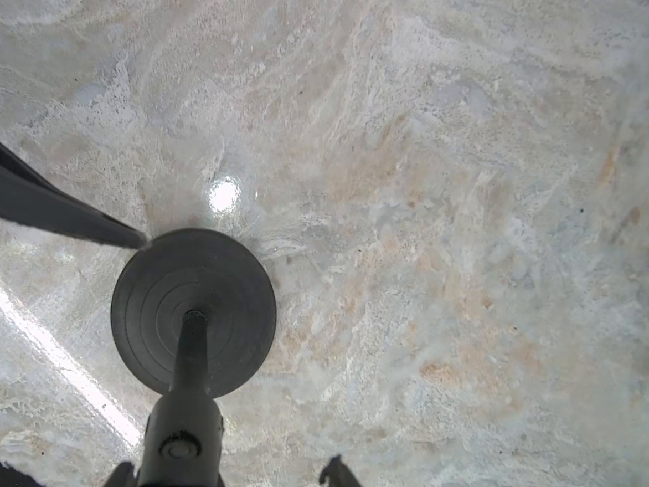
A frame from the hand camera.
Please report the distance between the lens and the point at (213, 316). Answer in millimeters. 240
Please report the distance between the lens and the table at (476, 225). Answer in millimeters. 309
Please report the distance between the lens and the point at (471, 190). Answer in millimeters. 305
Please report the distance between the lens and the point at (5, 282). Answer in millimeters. 206
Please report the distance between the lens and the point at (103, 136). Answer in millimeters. 221
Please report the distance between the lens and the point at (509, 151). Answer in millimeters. 311
